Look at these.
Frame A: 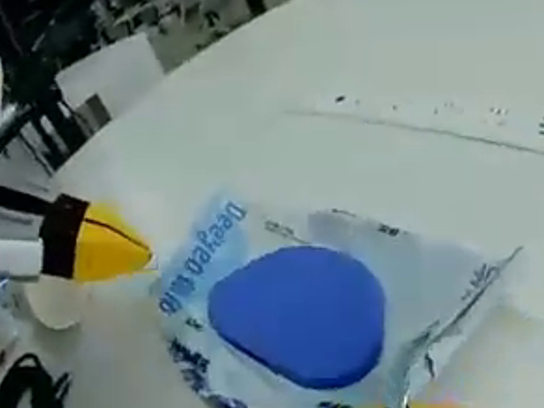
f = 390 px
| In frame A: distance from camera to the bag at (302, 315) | 194 mm |
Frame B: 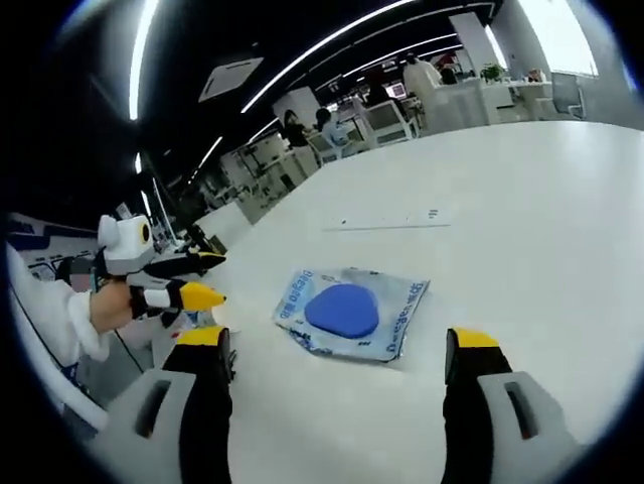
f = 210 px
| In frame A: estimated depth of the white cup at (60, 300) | 330 mm |
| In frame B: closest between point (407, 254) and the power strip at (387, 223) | point (407, 254) |
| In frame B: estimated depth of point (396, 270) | 287 mm |
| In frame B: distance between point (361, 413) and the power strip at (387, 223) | 322 mm |
